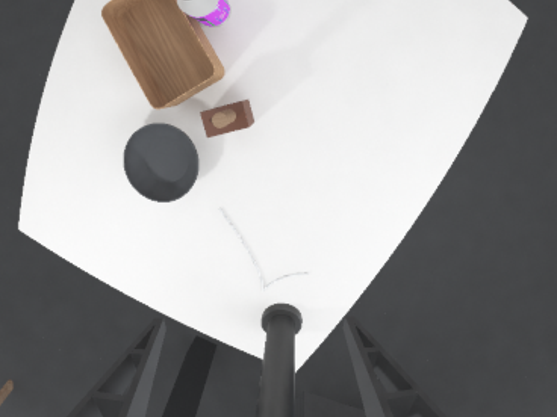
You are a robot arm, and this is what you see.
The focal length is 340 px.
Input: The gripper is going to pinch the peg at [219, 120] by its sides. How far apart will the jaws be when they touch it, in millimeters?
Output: 21mm.
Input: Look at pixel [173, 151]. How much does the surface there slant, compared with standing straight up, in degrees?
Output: 90°.
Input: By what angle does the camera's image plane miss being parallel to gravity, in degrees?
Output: 69°.
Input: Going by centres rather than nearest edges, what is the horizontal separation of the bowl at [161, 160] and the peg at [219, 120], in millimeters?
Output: 159mm.
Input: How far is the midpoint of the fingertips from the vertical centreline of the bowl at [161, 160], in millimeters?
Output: 226mm.
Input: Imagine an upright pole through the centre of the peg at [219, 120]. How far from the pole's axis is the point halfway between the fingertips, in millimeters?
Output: 97mm.
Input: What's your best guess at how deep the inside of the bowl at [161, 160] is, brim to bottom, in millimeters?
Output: 35mm.
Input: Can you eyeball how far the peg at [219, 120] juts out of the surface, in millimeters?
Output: 67mm.
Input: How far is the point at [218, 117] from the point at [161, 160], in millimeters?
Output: 218mm.
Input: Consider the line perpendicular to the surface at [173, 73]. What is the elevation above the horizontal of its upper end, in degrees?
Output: 90°.
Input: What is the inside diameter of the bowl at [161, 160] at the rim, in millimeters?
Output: 140mm.
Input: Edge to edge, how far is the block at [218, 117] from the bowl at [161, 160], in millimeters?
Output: 38mm.
